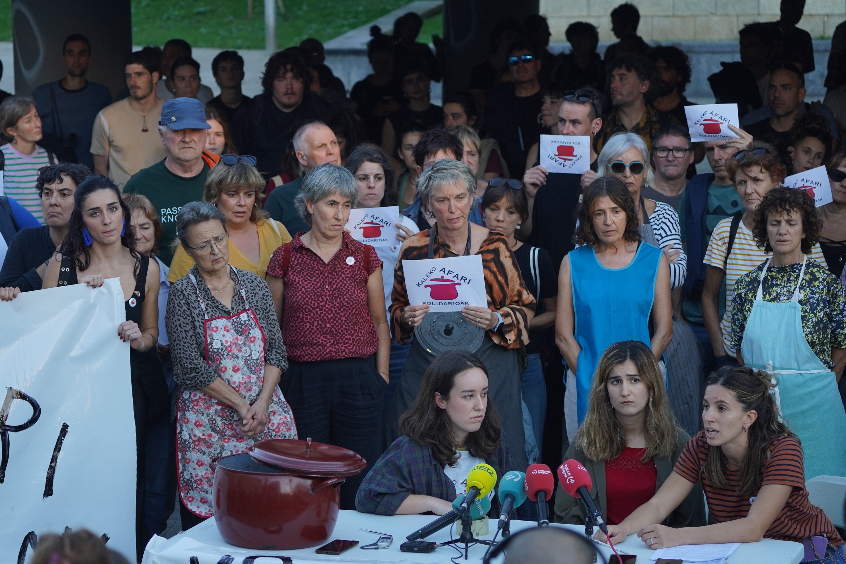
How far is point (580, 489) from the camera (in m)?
6.863
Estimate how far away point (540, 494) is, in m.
6.812
